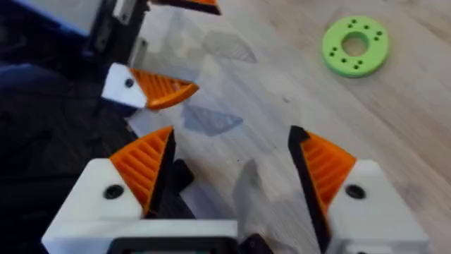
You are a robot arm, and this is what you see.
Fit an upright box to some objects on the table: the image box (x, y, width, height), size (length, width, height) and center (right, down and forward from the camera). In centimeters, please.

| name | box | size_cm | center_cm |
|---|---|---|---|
| green plastic ring | [322, 16, 67, 62] | [8.9, 8.6, 2.0] | [18.8, -11.5, 37.4] |

